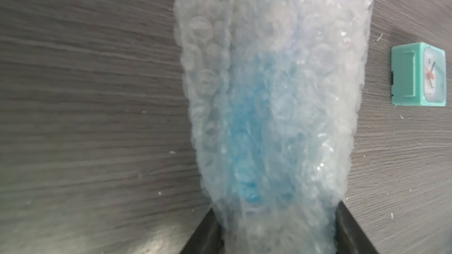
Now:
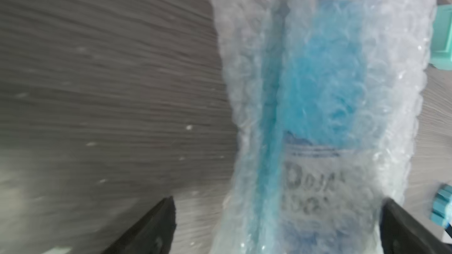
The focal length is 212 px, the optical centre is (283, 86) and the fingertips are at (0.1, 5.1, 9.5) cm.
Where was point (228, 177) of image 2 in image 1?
out of view
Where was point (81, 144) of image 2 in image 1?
out of view
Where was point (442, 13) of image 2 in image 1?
[400, 56]
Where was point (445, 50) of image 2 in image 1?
[412, 95]
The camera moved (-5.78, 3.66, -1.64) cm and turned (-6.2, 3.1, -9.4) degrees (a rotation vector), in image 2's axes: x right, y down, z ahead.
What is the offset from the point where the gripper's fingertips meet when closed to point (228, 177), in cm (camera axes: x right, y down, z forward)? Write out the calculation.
In image 1: out of view, so can't triangulate
Depth by eye ≈ 11.5 cm
Right of the camera ≈ -3.0 cm
Down from the camera ≈ 4.6 cm
Offset = (right, down, depth) - fingertips = (-3.0, 4.6, 11.5) - (0.1, 5.1, 9.5) = (-3.1, -0.5, 2.0) cm
If I closed now, would that point be between the fingertips? no
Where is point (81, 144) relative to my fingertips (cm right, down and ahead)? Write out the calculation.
In image 1: out of view, so can't triangulate
Depth by eye ≈ 7.8 cm
Right of the camera ≈ -7.4 cm
Down from the camera ≈ 2.0 cm
Offset = (right, down, depth) - fingertips = (-7.4, 2.0, 7.8) - (0.1, 5.1, 9.5) = (-7.5, -3.1, -1.7) cm
If I closed now, would that point be between the fingertips? no
